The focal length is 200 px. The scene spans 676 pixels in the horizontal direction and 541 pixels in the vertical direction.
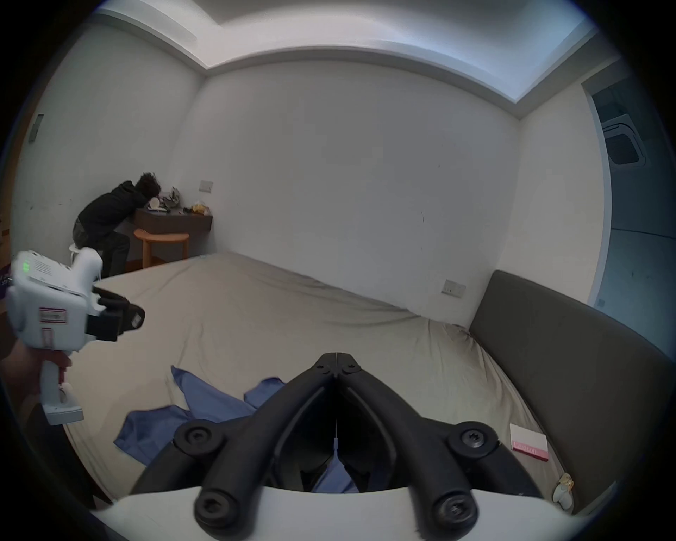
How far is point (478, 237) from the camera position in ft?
3.85

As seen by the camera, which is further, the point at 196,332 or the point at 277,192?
the point at 277,192

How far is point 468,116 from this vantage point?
3.286ft

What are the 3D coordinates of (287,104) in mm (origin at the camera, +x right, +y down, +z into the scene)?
(-405, -1330, 1203)

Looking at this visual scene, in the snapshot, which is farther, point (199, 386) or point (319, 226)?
point (319, 226)

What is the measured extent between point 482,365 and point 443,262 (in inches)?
28.34

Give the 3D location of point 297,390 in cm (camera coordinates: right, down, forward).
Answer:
(-1.7, 5.0, 7.4)

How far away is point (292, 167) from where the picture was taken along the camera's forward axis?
1.30 metres

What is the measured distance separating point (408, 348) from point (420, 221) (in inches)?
32.26

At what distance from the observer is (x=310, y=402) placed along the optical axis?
0.226ft

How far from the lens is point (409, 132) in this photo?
1.12m

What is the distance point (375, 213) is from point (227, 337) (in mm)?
1105

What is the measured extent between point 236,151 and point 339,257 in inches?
49.53

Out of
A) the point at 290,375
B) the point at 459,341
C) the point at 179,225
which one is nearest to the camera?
the point at 290,375

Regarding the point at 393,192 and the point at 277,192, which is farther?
the point at 277,192

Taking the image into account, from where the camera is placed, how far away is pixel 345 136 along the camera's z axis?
47.24 inches

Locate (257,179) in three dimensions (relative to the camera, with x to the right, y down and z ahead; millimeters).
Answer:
(-618, -701, 1360)

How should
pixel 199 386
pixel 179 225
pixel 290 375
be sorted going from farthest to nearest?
pixel 179 225
pixel 290 375
pixel 199 386

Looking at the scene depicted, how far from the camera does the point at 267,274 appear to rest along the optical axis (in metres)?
1.25

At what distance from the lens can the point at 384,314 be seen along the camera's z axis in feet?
3.86

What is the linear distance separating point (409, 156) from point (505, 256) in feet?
3.22

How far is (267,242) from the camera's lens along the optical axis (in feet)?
4.73

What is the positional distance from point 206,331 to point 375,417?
70.1cm
